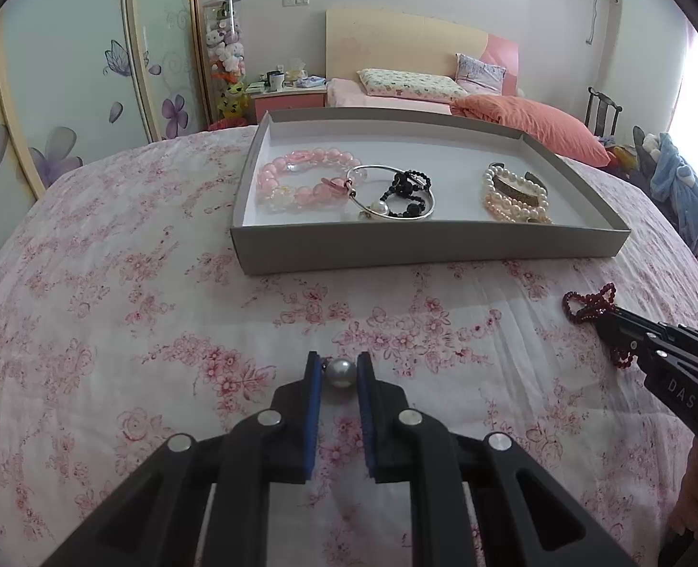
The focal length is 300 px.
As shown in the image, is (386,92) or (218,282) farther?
(386,92)

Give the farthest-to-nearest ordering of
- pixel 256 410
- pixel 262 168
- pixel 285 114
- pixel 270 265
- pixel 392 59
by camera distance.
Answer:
pixel 392 59, pixel 285 114, pixel 262 168, pixel 270 265, pixel 256 410

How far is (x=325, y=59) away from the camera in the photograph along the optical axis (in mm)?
1571

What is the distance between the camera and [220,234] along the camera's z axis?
183 mm

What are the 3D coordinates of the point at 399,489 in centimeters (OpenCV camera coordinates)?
(2.1, 8.0, 9.3)

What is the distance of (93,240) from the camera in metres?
0.180

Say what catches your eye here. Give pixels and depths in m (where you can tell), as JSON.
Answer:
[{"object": "pink bead bracelet", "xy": [292, 180]}, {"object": "grey tray", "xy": [427, 246], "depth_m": 0.157}, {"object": "nightstand", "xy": [288, 98], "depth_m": 1.525}, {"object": "grey pearl", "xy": [340, 373], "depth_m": 0.117}]

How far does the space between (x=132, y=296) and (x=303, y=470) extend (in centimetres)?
15.3

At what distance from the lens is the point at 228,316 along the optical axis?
5.59 inches

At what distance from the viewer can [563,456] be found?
0.096 m

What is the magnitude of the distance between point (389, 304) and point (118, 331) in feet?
0.510

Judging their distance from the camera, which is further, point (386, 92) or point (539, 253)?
point (386, 92)

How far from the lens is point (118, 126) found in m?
0.808

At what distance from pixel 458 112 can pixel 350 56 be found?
2.991 feet

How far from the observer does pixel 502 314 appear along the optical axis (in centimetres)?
15.1

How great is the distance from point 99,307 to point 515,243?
0.269 m

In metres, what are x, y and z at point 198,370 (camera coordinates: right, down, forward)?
(-0.070, 0.041, 0.121)

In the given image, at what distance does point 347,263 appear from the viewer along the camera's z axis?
0.524 feet
